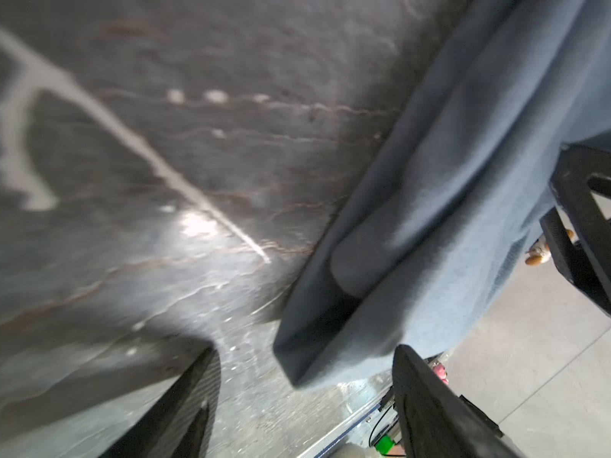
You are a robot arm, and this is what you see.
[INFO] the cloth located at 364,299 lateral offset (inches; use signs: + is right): 1
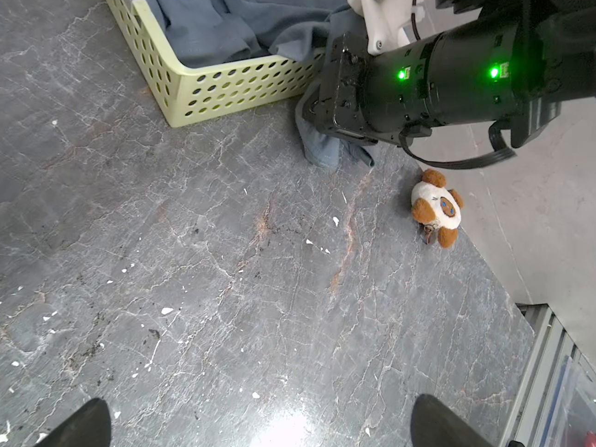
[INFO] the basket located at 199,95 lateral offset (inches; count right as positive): -2
